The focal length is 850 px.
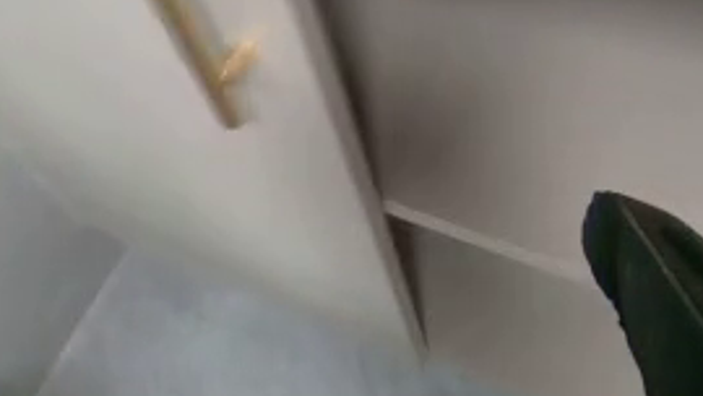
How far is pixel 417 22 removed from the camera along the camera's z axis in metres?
0.65

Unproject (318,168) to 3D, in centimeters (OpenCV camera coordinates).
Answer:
(-2.1, -1.7, 50.7)

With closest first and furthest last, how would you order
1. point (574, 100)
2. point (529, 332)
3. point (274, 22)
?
point (274, 22)
point (574, 100)
point (529, 332)

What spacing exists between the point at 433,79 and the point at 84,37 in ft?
0.82

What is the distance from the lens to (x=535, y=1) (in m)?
0.64

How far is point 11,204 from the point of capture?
864 millimetres

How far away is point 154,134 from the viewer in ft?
1.88

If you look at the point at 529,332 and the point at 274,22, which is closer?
the point at 274,22

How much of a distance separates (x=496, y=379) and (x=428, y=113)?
0.29m

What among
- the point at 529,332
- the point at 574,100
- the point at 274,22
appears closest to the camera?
the point at 274,22

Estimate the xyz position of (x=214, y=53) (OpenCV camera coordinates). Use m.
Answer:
(-0.069, -0.072, 0.425)

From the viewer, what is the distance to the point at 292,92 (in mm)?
438

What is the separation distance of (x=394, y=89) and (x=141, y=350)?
0.55 metres

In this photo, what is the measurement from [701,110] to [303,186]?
24.6cm

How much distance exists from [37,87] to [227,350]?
476 mm

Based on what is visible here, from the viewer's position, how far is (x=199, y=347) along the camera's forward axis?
100.2 cm

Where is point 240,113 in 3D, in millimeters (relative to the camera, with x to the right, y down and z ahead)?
(-63, -48, 481)

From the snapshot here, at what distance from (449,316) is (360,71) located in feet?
0.94

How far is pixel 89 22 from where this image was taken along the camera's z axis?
46.3 cm

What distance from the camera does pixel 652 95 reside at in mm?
581

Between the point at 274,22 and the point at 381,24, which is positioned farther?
the point at 381,24

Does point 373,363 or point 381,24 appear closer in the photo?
point 381,24

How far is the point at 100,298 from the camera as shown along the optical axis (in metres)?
1.05
